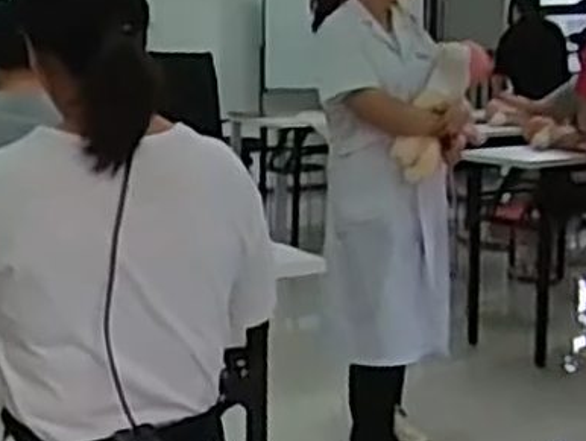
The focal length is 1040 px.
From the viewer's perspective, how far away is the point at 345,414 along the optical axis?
261.0 centimetres

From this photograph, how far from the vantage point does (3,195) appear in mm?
1241

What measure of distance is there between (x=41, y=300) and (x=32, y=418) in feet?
0.489

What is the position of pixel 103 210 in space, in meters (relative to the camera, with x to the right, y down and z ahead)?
(-0.225, -0.012, 1.234)

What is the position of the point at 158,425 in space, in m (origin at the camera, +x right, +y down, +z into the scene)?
(-0.166, 0.252, 1.280)

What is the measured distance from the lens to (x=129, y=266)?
124.4cm

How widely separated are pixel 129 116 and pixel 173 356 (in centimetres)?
30.4

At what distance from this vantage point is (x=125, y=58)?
127.4 centimetres

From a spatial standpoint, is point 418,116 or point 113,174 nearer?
point 113,174

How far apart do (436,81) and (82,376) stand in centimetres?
158.4

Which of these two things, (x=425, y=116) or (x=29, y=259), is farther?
(x=425, y=116)

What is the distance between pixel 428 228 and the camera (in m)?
2.512

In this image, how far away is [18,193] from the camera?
48.79 inches

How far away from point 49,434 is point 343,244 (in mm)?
1536

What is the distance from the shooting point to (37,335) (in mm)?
1252

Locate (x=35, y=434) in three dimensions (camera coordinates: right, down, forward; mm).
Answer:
(-314, 260, 1266)

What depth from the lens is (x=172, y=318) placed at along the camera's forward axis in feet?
4.235

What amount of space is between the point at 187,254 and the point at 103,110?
206 mm

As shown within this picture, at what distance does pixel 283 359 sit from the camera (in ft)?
8.573

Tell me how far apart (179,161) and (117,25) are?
0.620 ft

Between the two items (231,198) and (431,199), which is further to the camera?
(431,199)
